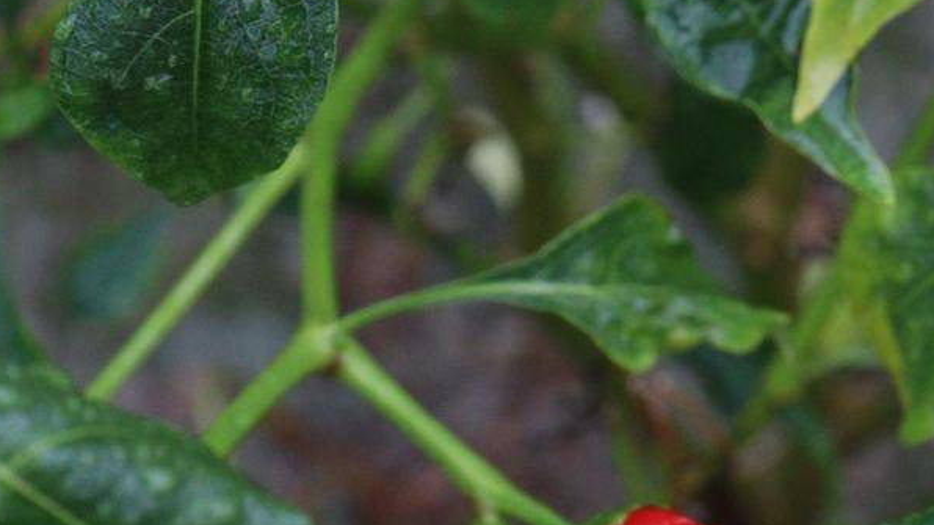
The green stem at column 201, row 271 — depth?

About 29.7 cm.

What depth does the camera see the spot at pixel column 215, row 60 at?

Looks like 23.5 cm.

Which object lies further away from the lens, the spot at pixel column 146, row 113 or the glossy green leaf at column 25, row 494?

The spot at pixel column 146, row 113 is more distant.

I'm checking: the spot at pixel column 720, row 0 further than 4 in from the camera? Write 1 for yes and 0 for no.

1

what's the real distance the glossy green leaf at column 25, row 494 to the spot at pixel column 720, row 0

Around 7.6 cm, point to point.

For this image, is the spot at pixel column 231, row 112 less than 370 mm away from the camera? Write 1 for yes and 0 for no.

1

